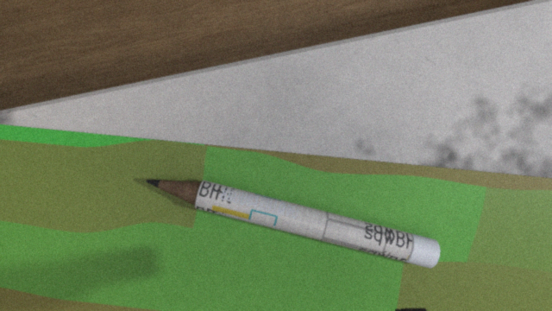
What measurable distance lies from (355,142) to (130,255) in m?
0.121

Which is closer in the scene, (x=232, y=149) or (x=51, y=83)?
(x=232, y=149)

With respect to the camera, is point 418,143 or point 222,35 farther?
point 222,35

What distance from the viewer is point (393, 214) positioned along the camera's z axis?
19.0cm

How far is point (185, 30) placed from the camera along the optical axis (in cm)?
80.9

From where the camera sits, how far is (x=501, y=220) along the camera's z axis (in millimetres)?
190

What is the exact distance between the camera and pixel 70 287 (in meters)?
0.195

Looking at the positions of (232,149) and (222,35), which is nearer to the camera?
(232,149)

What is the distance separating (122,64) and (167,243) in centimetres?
71.7

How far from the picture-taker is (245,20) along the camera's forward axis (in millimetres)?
806

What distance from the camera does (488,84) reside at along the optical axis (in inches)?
7.23

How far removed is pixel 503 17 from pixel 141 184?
0.184 metres

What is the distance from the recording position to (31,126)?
0.187 m

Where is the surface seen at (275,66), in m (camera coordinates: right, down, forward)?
(0.000, -0.041, 0.183)

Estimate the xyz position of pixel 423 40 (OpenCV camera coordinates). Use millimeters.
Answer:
(67, -53, 181)

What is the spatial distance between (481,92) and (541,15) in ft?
0.139

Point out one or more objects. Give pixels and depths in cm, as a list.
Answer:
- marker [304, 221]: 17.7 cm

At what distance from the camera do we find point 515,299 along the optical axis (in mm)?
195
